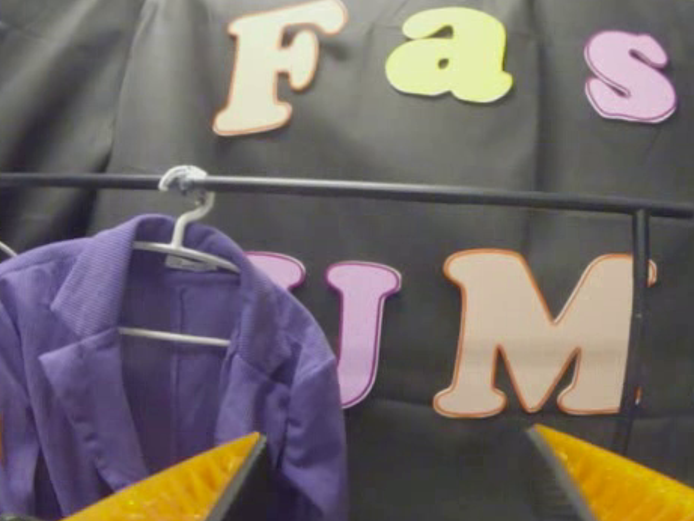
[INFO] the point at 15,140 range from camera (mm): 702
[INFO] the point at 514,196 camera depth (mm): 432
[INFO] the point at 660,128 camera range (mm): 704
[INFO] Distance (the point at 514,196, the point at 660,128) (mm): 525
